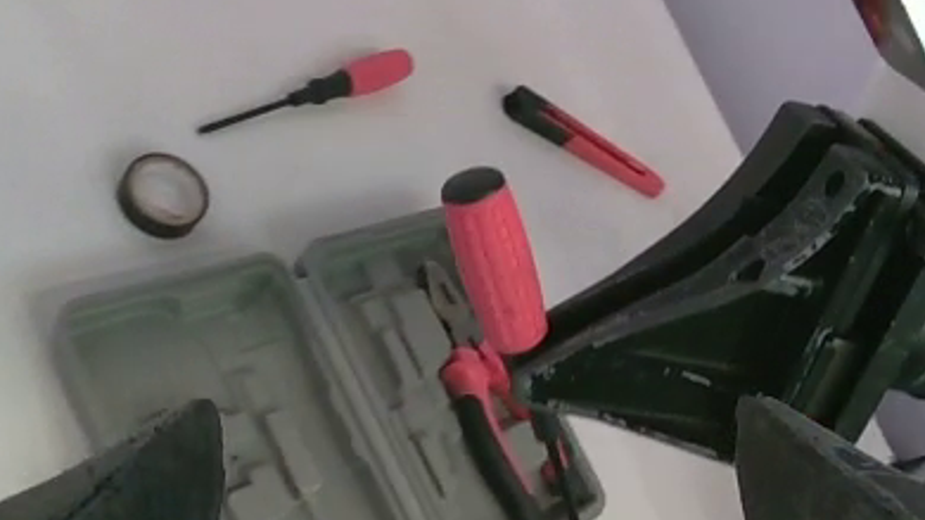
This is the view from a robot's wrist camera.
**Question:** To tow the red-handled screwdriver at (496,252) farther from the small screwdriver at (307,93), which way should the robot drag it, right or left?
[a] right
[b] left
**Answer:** a

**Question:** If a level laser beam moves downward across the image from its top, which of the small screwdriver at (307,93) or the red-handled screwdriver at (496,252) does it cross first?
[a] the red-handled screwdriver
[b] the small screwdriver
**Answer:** b

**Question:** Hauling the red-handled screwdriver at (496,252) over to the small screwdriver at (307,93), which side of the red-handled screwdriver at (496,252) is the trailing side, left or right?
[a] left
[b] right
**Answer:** b

